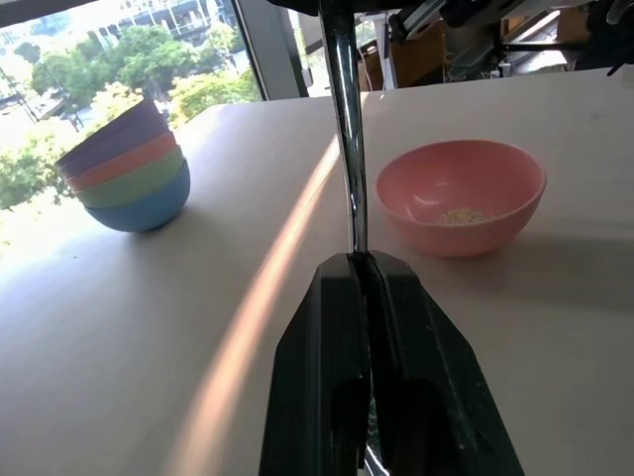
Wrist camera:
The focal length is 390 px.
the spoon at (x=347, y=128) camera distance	9.3 centimetres.
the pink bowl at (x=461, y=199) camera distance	32.9 centimetres.
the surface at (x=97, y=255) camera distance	41.6 centimetres.
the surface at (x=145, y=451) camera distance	23.0 centimetres.
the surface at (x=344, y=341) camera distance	6.4 centimetres.
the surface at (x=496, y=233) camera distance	25.8 centimetres.
